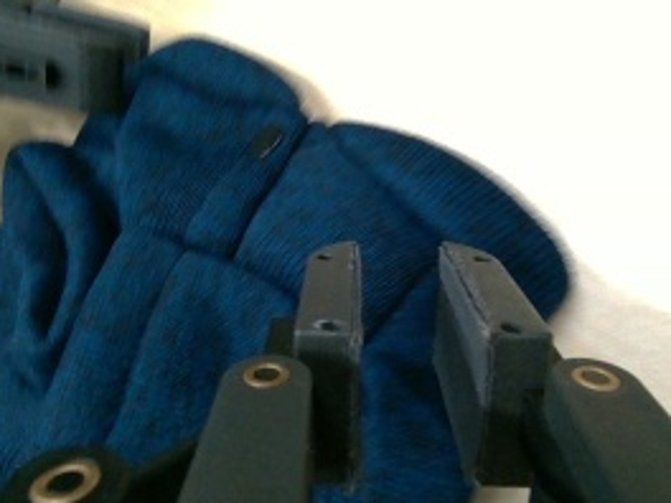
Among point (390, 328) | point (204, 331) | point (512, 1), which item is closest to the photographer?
point (390, 328)

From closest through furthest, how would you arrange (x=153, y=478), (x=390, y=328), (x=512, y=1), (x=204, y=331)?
(x=153, y=478), (x=390, y=328), (x=204, y=331), (x=512, y=1)

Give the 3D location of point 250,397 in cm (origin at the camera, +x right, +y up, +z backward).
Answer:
(-1.0, -1.6, -6.2)

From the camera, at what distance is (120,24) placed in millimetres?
195

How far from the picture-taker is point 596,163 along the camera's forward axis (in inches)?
5.23

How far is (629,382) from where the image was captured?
65mm

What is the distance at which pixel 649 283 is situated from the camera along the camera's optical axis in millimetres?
118

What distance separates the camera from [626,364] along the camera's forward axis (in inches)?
4.53

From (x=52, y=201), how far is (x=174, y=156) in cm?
4.5

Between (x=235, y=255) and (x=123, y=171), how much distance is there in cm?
5.5

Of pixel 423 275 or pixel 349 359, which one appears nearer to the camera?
pixel 349 359

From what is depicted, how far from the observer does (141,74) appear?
0.19 m

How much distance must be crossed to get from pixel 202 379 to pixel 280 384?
63 mm

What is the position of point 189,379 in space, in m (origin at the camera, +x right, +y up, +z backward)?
(-0.032, -0.028, -0.122)

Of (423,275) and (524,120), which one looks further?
(524,120)

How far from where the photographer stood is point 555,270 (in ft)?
0.38

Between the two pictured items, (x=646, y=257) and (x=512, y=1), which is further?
(x=512, y=1)

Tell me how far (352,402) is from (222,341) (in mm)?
61

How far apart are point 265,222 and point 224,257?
14 millimetres

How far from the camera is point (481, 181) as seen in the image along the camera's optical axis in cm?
12.0

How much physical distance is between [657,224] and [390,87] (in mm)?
85

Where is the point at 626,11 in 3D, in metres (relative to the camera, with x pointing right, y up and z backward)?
(0.077, 0.064, -0.143)

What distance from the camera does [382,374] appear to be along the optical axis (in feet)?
0.33
